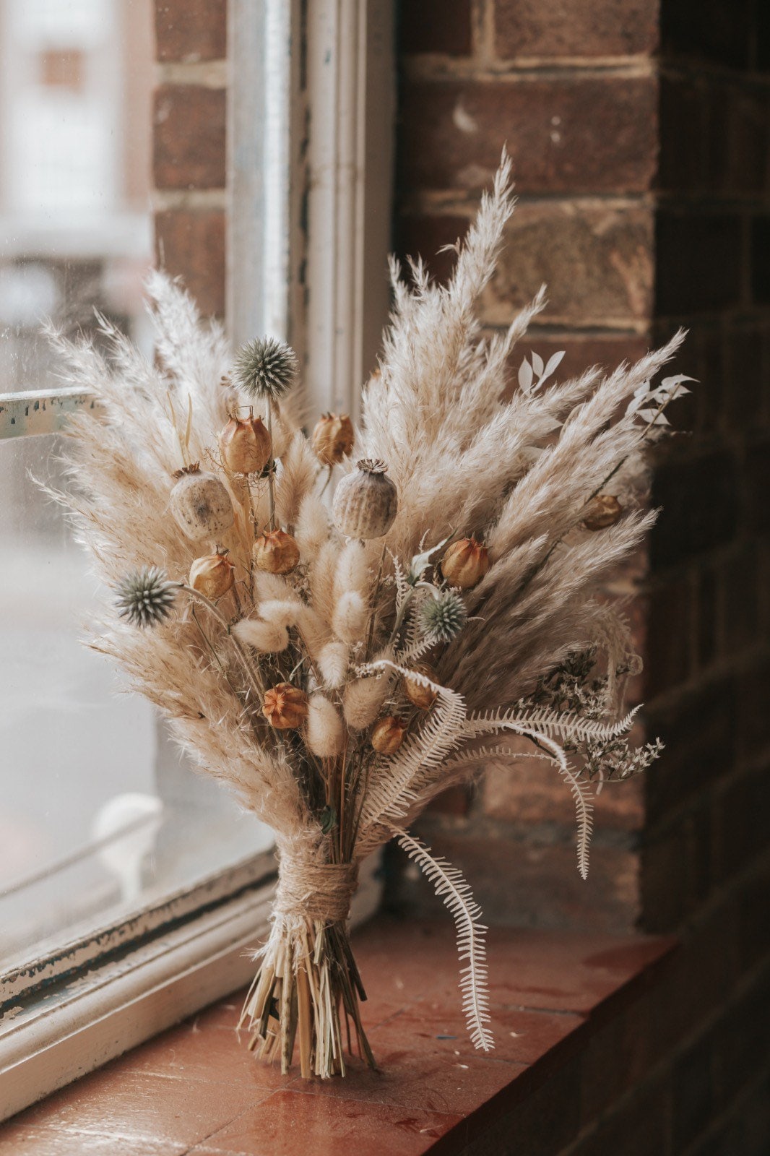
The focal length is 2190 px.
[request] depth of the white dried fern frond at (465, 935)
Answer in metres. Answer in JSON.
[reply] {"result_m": 1.3}
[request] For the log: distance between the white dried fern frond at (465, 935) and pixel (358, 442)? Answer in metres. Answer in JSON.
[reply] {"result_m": 0.3}
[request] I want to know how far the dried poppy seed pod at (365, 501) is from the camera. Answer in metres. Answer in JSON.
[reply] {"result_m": 1.1}
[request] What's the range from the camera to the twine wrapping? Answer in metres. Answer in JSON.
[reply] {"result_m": 1.2}
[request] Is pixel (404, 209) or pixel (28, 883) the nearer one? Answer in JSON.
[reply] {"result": "pixel (28, 883)"}
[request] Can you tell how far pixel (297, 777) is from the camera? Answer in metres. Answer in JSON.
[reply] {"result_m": 1.2}
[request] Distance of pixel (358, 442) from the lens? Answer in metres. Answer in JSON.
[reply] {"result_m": 1.2}
